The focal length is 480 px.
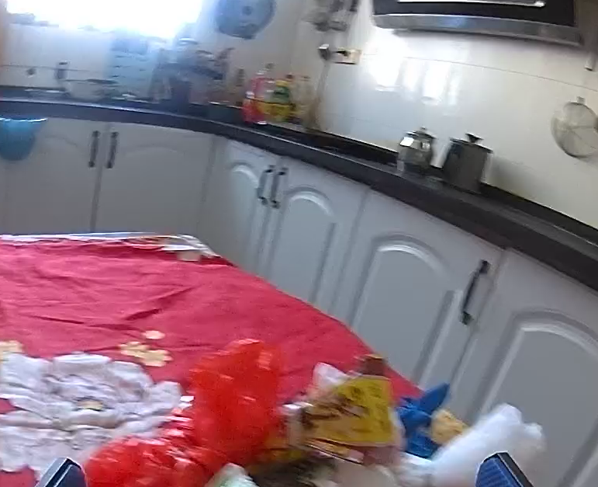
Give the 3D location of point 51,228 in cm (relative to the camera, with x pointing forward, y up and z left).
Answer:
(148.9, 8.0, 84.1)

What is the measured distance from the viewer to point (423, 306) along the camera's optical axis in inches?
37.79

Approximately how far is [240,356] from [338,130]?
186.8cm

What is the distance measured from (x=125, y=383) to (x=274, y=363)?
15.3 centimetres

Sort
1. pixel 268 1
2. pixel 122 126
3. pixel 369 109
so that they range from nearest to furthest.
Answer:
pixel 122 126
pixel 369 109
pixel 268 1

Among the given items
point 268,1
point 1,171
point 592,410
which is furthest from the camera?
point 268,1

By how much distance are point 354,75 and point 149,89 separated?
0.895 m

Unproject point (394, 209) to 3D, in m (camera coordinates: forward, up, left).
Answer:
(1.050, 0.079, -0.211)

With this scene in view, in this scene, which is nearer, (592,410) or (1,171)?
(592,410)

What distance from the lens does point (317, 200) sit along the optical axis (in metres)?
1.267

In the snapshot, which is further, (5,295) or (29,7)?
(29,7)

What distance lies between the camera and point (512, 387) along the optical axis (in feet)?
2.537

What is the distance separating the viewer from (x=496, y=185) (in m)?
1.432

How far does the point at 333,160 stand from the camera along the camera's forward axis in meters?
1.196

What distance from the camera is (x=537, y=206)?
1.310 meters

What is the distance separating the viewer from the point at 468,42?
1526 mm

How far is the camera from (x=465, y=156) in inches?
54.19

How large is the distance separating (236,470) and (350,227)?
3.238 ft

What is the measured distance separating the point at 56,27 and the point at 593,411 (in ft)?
7.307

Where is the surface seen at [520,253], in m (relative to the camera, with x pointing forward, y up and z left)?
(0.790, -0.004, -0.394)

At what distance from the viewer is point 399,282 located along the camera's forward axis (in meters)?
1.021

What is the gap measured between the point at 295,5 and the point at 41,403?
2.416 meters
